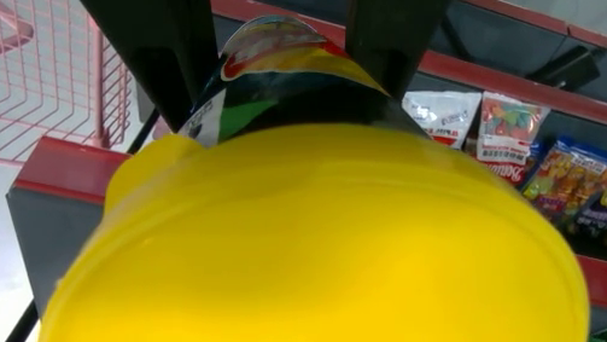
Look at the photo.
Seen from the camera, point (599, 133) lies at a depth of 69.1 cm.
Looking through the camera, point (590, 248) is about 85.3 cm away.
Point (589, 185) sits 73.2 cm from the camera.
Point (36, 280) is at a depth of 33.9 cm.
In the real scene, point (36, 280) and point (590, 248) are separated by 100.2 cm, point to point.
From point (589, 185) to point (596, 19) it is 56.0 cm.
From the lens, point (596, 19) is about 100.3 cm away.
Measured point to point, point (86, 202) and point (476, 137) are 61.6 cm apart.
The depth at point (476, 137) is 68.6 cm.
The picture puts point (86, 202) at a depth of 28.0 cm.
